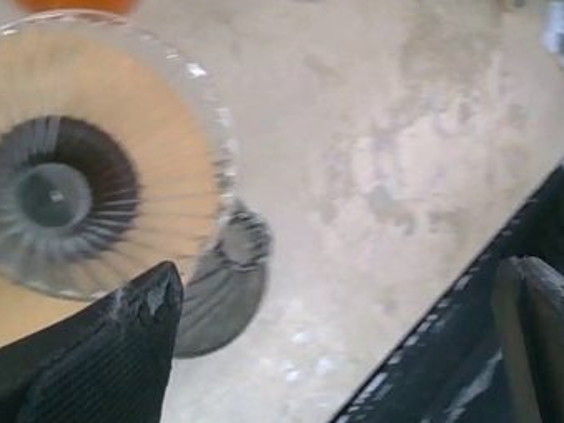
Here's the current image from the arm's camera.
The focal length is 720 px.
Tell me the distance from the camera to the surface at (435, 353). ~52.0 cm
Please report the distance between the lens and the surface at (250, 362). ~45.7 cm
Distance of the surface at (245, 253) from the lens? ~46.4 cm
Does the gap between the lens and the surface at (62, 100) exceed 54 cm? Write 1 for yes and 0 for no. 0
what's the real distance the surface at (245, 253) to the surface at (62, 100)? ~20.2 cm
